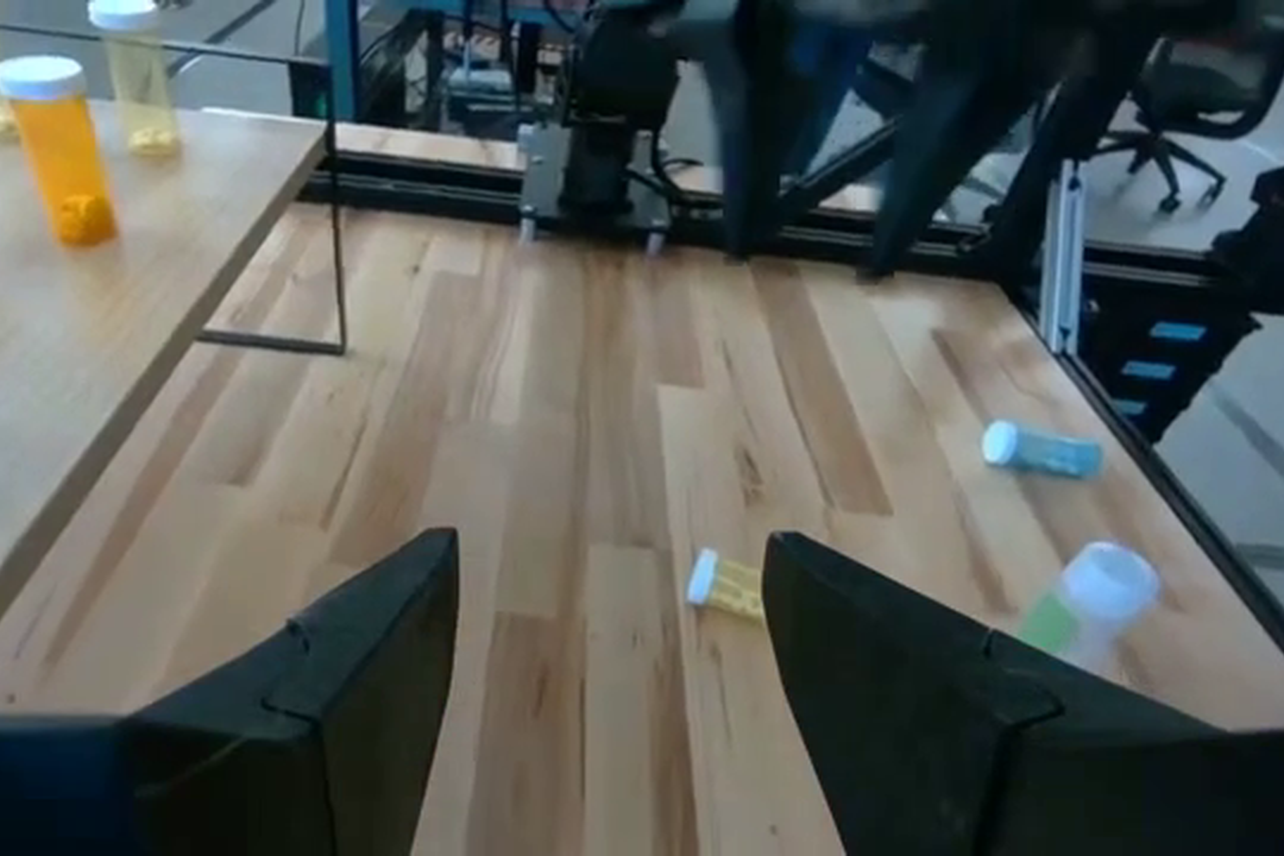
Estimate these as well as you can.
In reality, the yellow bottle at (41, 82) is 2 cm wide.
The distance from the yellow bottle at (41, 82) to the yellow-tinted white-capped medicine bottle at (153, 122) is 11 cm.
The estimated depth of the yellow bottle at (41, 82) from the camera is 25 cm.
